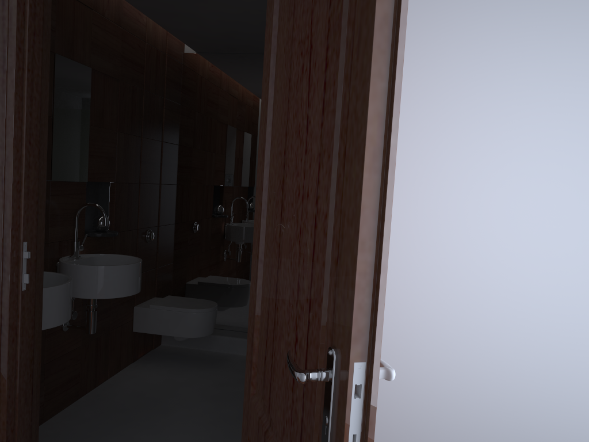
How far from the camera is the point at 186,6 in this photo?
2.96 m

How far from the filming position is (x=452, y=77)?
3.94ft

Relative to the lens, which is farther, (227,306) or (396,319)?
(227,306)

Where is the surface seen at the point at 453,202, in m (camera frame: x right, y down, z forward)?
(0.38, -0.04, 1.22)

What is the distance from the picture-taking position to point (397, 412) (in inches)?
50.1

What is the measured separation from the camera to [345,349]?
622 millimetres

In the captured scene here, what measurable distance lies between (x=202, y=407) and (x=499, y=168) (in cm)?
239

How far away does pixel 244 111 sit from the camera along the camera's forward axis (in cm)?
398

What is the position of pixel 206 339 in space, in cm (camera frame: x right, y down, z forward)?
(-68, 92, 398)

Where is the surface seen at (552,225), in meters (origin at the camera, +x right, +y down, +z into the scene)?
(0.60, 0.01, 1.18)

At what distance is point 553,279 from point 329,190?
746 millimetres

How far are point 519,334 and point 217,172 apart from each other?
3.13 metres

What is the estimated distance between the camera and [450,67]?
3.94 ft

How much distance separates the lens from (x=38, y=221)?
1514mm

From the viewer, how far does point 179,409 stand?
2.94 metres

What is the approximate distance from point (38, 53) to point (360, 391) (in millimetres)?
1310

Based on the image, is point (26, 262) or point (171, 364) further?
point (171, 364)

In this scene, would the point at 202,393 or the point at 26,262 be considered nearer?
the point at 26,262

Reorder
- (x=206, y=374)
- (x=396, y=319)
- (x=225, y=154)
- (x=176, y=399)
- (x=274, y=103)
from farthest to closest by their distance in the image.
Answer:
(x=225, y=154) > (x=206, y=374) > (x=176, y=399) > (x=396, y=319) > (x=274, y=103)

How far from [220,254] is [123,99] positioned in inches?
56.4

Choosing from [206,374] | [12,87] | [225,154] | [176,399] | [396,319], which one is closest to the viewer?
[396,319]

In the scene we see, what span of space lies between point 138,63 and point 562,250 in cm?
296

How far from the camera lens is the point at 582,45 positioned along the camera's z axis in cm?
115
